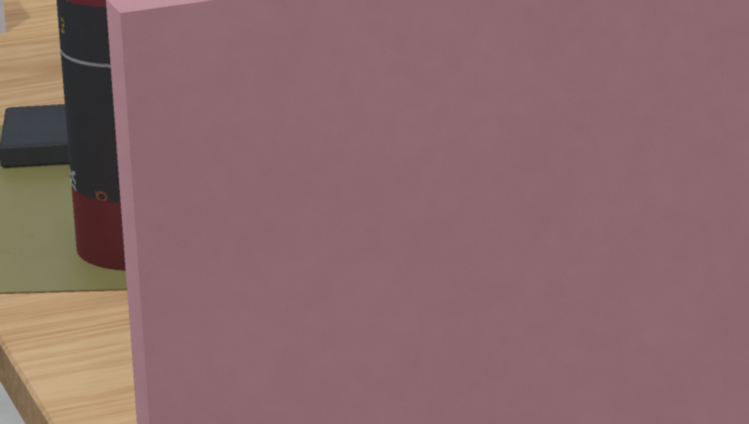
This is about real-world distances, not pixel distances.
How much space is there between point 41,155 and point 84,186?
0.166 metres

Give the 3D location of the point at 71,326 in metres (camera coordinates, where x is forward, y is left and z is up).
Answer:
(1.420, 0.158, -0.060)

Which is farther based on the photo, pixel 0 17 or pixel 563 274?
pixel 0 17

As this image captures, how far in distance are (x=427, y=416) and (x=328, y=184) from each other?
4.50 inches

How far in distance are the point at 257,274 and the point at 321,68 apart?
0.085m

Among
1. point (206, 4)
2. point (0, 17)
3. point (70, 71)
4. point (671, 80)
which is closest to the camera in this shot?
point (206, 4)

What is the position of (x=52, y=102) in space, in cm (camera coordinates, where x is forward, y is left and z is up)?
(175.5, 20.7, 7.1)

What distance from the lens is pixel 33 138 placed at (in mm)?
1644

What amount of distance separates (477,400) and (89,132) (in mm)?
412

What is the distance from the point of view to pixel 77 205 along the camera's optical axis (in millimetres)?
1491

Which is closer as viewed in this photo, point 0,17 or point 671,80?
point 671,80

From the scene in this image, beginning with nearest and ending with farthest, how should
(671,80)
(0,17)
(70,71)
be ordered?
(671,80)
(70,71)
(0,17)

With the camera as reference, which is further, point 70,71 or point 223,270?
point 70,71

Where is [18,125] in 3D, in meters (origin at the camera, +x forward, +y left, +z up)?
(1.666, 0.217, 0.053)

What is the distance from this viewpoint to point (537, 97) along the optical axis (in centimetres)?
108.1

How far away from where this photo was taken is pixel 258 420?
3.562 feet

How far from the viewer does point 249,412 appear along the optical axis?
1.083m

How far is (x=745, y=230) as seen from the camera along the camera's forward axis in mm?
1137

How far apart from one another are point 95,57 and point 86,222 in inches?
3.87

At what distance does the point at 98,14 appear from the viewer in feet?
4.699

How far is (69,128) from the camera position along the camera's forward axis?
58.19 inches

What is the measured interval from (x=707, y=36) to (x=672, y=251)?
3.63 inches

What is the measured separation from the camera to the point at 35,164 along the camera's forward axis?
1.640m
